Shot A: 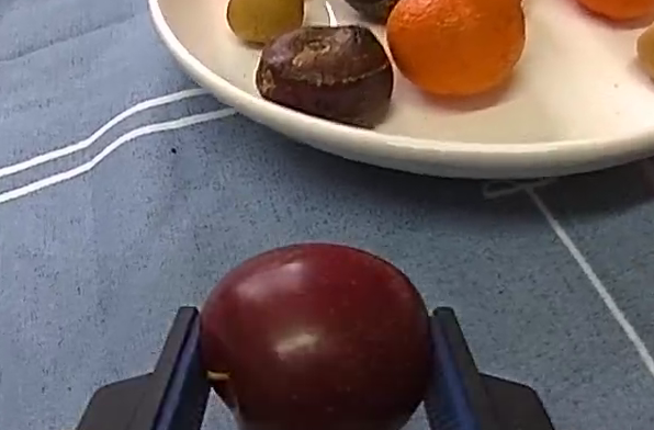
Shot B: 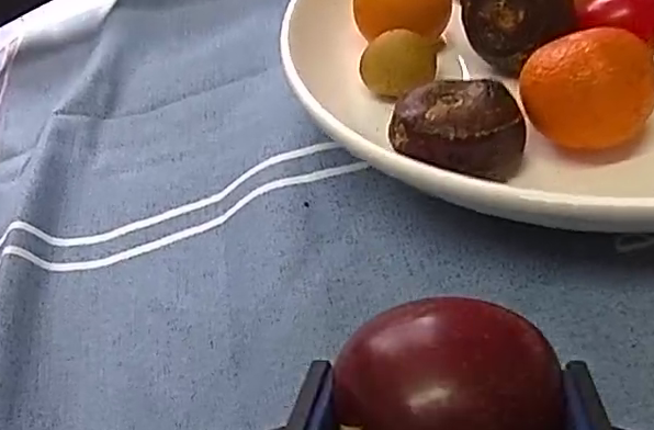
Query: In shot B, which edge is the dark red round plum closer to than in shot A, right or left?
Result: Right
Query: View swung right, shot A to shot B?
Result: No
